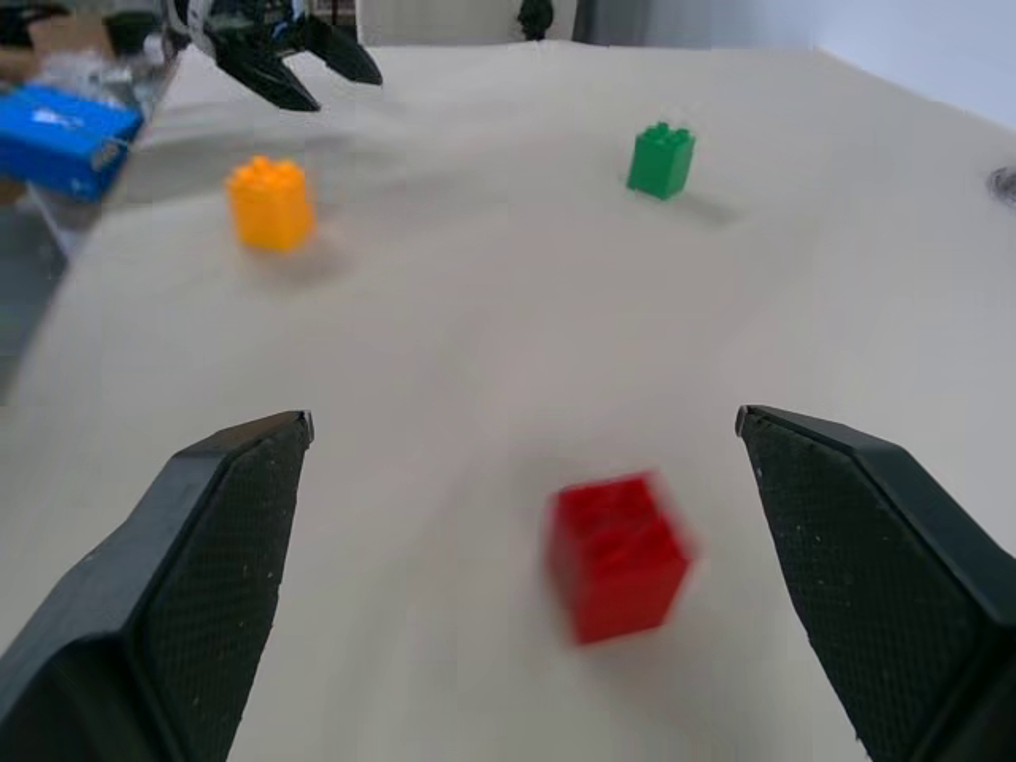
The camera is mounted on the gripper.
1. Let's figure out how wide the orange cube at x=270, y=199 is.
4.1 centimeters
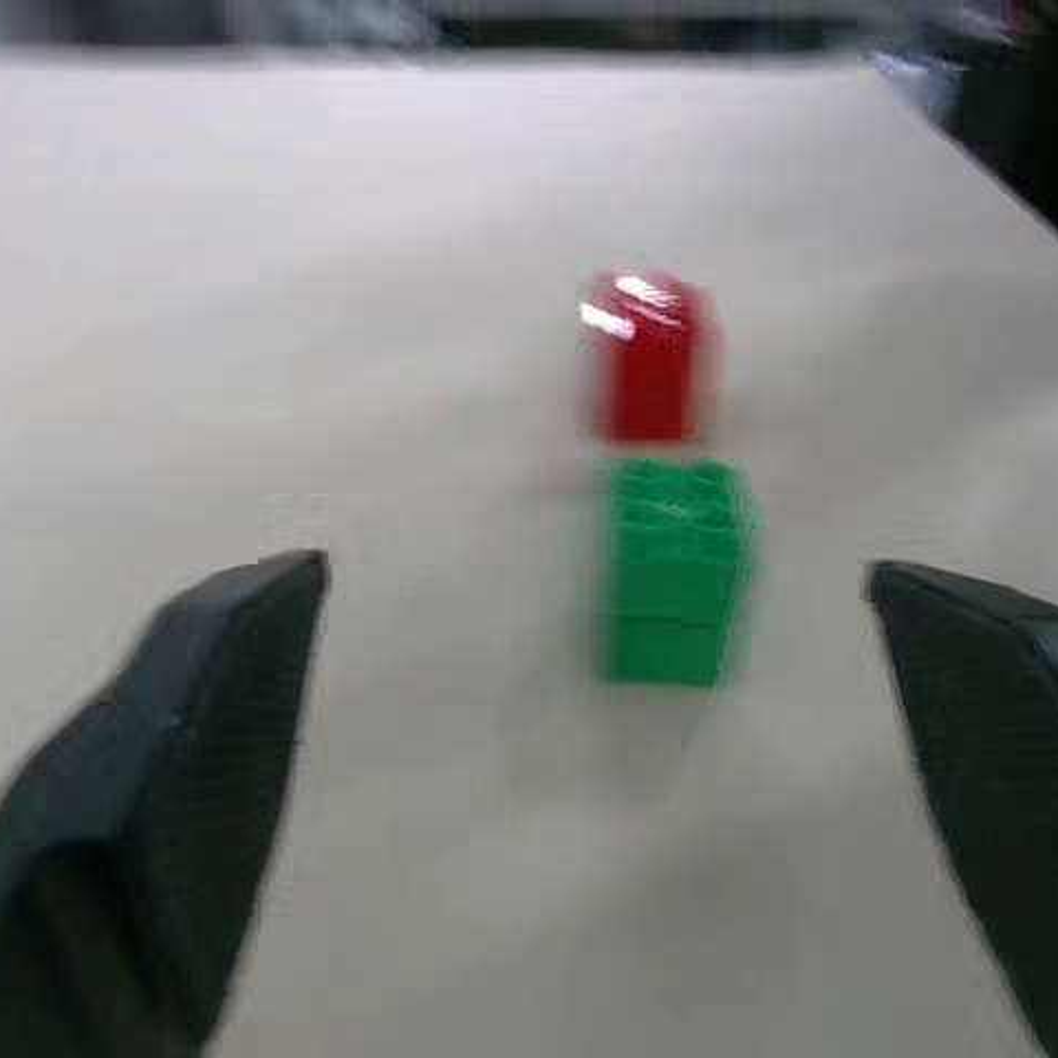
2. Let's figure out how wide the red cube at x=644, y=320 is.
3.0 centimeters
